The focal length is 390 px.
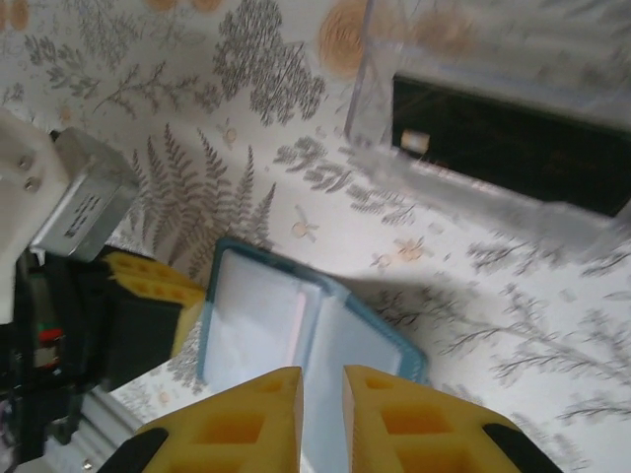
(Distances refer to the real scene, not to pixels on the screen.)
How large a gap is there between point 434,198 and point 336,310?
0.075 m

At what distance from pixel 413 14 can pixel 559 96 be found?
0.074 metres

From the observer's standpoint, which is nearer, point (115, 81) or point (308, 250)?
point (308, 250)

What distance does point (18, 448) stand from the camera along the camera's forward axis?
0.153 metres

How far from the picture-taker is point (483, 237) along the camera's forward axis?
17.4cm

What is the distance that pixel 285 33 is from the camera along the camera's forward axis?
209mm

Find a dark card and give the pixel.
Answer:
[503,148]

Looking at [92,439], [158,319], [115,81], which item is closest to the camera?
[158,319]

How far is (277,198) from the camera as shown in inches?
8.82

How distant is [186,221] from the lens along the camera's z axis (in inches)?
10.25

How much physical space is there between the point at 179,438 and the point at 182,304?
15.6 centimetres

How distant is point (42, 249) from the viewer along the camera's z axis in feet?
0.481

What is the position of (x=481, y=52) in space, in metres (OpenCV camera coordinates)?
(0.071, -0.080, 0.166)

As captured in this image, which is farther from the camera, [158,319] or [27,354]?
[158,319]

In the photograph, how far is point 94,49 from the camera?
0.286m

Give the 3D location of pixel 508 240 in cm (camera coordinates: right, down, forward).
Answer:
(8.4, 0.2, 17.0)

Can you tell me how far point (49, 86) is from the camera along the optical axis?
318 millimetres
